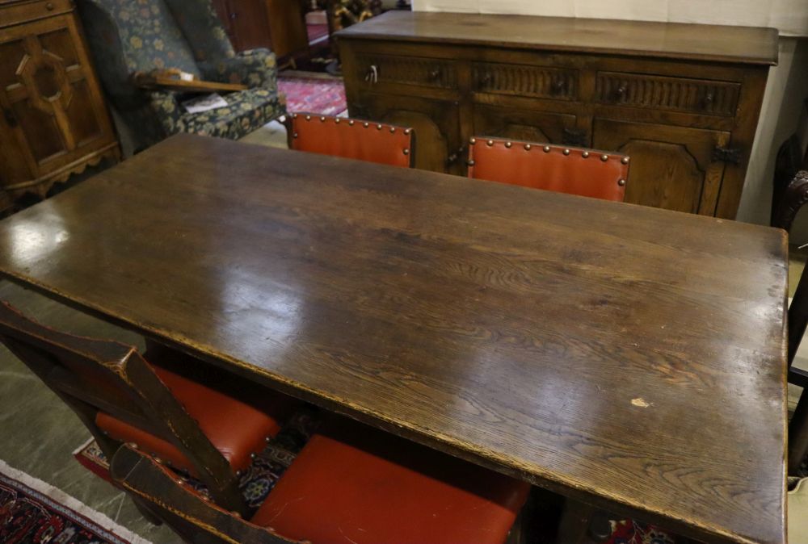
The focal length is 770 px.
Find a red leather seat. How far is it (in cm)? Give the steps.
Pixel: (213, 421)
Endpoints: (97, 424), (284, 418)
Span in pixels = √((284 − 97)² + (424 − 418)²) = 187 px
Real span ≈ 39.3 cm
Depth = focal length × real span ÷ span in pixels = 770 × 39.3 ÷ 187 = 161.8 cm
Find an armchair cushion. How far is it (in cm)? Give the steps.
Pixel: (223, 118)
Endpoints: (160, 119), (284, 108)
Span in pixels = √((284 − 160)² + (119 − 108)²) = 124 px
Real span ≈ 54.6 cm
Depth = focal length × real span ÷ span in pixels = 770 × 54.6 ÷ 124 = 339.0 cm
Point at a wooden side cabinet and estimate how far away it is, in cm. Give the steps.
Pixel: (572, 92)
Endpoints: (342, 63), (756, 118)
Span in pixels = √((756 − 342)² + (118 − 63)²) = 418 px
Real span ≈ 128.3 cm
Depth = focal length × real span ÷ span in pixels = 770 × 128.3 ÷ 418 = 236.3 cm
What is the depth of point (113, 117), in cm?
340.0
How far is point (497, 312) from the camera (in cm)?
143.3
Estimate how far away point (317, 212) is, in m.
1.747
